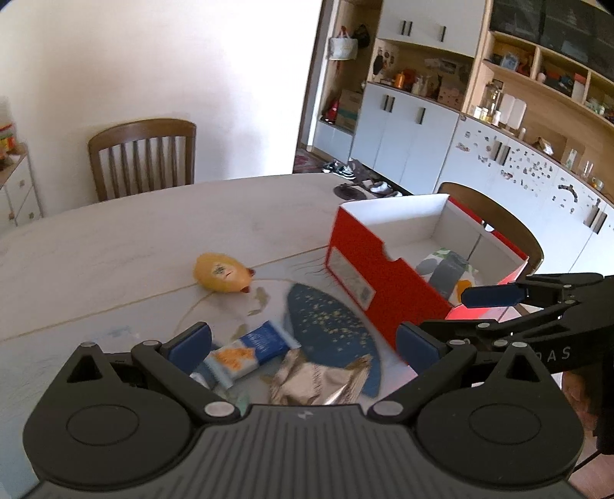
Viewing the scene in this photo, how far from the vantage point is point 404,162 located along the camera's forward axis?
2.273 m

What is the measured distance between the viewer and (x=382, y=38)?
199.7 cm

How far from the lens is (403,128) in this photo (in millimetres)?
2168

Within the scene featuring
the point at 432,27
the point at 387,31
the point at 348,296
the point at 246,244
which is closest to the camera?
the point at 348,296

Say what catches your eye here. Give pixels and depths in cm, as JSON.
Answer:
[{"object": "table", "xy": [115, 238], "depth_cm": 42.2}, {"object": "blue packet", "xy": [250, 347], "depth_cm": 30.2}, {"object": "wooden chair", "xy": [144, 156], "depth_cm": 101.8}]

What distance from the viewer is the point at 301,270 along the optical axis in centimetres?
44.4

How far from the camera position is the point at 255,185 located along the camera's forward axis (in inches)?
25.53

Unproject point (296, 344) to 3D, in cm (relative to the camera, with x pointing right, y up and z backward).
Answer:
(-0.8, -10.5, -32.2)

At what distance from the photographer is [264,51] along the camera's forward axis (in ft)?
3.359

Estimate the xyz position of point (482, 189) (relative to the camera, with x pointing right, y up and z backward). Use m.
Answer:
(1.294, 0.474, -1.740)

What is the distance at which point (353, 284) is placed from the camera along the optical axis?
39.8 cm

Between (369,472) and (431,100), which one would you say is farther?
(431,100)

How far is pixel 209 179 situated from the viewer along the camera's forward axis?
4.233 feet

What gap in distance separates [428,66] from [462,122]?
83.2 cm

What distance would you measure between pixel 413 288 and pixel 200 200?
446mm

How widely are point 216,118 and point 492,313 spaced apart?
1.231 m

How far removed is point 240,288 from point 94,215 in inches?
14.66

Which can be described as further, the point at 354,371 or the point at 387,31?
the point at 387,31
